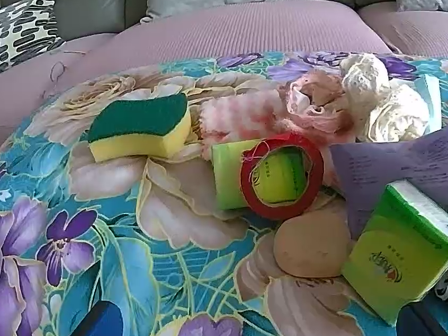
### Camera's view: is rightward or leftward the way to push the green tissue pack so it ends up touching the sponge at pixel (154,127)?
Leftward

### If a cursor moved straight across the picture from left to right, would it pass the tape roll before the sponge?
No

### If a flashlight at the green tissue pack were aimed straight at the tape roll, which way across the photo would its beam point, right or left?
Left

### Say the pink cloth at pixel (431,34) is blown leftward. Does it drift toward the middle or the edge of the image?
The middle

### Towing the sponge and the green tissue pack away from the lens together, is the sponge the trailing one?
No

